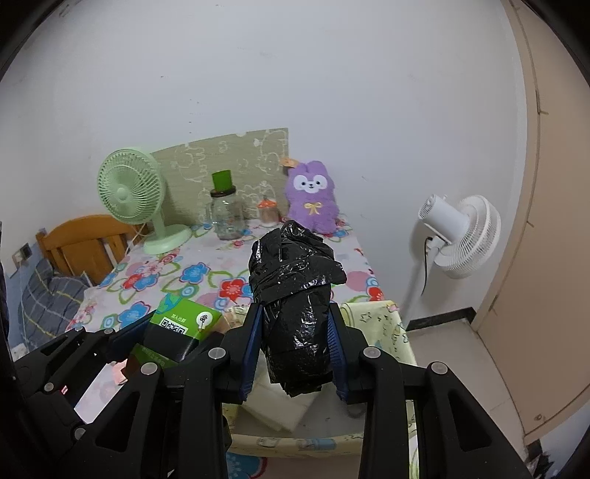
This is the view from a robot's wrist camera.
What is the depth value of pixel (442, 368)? 6.1cm
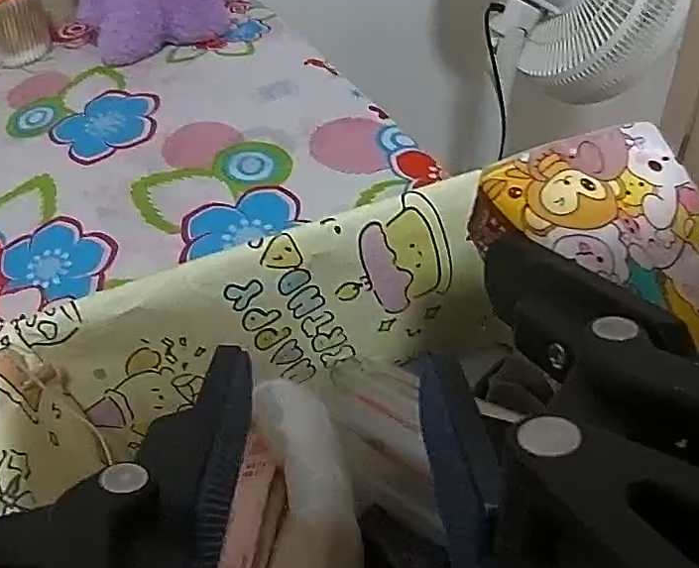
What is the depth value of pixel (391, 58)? 78.6cm
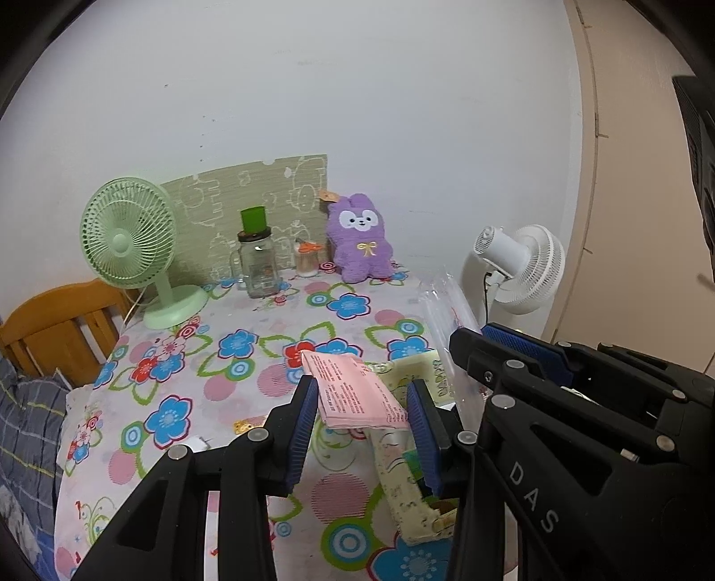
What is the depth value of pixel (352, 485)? 23.7cm
